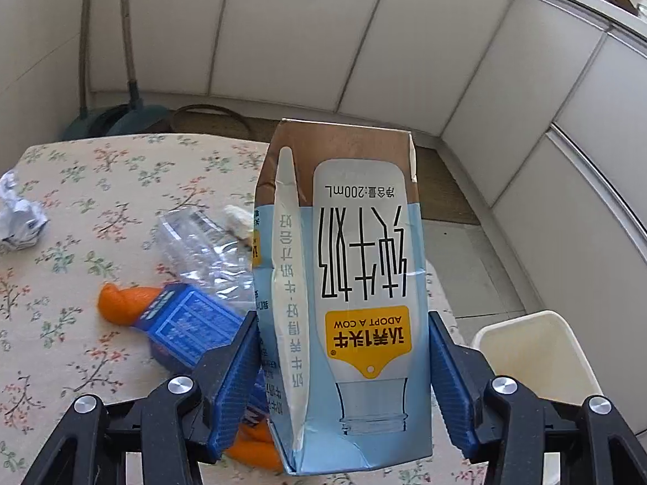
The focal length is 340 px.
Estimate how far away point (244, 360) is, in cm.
8.7
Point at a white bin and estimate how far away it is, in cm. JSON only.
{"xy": [537, 349], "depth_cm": 47.3}
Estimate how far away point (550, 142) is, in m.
0.719
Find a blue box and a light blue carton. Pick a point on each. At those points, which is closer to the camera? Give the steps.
Blue box: pixel (183, 322), depth ≈ 22.2 cm
Light blue carton: pixel (337, 235), depth ≈ 10.0 cm
Comparison: 10.0 < 22.2
Closer: light blue carton
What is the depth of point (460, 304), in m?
0.764
